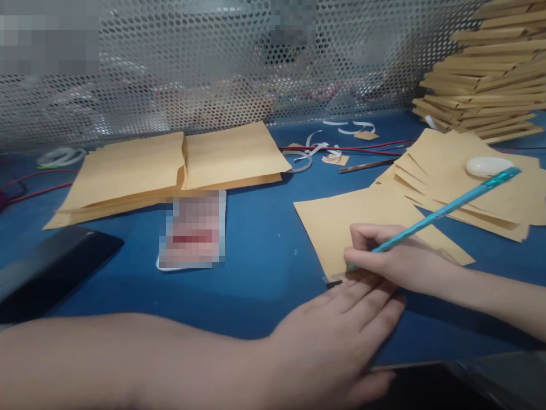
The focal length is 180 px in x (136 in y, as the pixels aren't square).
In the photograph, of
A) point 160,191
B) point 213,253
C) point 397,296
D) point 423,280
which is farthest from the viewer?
point 160,191

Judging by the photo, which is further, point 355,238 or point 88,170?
point 88,170

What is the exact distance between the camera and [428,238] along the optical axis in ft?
0.760

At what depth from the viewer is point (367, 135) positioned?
415 mm

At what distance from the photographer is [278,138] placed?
0.459 m

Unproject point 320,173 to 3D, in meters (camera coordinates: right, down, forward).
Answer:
(0.092, -0.082, 0.350)

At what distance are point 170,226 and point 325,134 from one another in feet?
1.381

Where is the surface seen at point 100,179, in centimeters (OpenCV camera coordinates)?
(-32.6, -6.5, 37.3)

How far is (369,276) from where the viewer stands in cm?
20.8

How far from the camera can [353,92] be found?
1.608 feet

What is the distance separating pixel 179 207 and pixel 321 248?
0.220 m

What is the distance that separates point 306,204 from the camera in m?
0.281

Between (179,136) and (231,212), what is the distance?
33.2cm

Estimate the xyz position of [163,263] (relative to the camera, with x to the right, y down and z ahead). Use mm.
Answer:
(-140, 101, 251)

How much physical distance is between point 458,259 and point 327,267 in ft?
0.518

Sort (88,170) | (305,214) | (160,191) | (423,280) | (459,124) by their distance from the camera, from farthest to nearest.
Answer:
(88,170), (459,124), (160,191), (305,214), (423,280)

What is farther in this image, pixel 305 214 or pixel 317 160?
pixel 317 160

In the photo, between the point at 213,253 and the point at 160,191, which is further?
the point at 160,191

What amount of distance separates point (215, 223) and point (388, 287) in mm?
241

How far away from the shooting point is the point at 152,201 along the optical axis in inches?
11.43

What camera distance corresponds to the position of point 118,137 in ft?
1.724

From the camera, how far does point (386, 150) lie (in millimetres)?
369

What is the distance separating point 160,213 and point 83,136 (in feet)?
1.621
